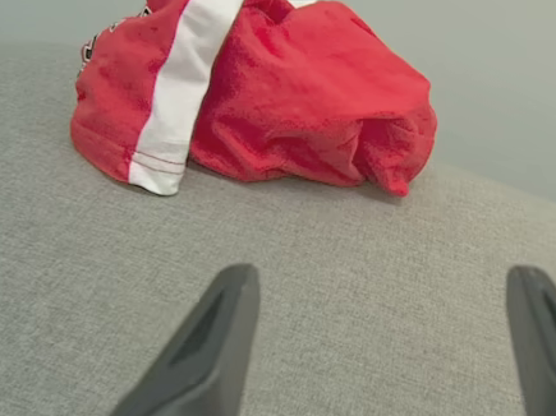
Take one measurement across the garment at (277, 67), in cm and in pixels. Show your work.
True size ≈ 17.9 cm
Opposite edges: (84, 67), (412, 68)
Apparent size = √((412 − 84)² + (68 − 67)²) = 328 px
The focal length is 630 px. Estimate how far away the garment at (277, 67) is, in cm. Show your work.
Depth = focal length × true size / apparent size = 630 × 17.9 / 328 = 34.4 cm
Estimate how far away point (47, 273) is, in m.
0.25
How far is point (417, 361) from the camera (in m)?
0.27
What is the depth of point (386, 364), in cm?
26.5
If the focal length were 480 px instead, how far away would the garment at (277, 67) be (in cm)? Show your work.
Depth = focal length × true size / apparent size = 480 × 17.9 / 328 = 26.2 cm
